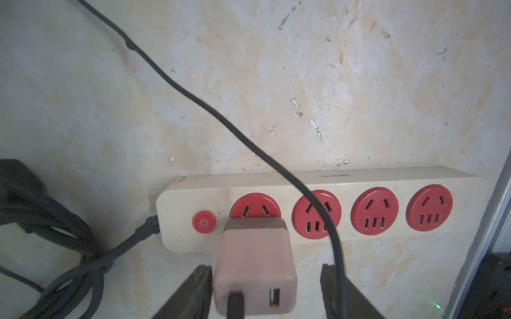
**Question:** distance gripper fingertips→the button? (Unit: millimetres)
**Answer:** 49 mm

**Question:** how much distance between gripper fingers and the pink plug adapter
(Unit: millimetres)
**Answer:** 18 mm

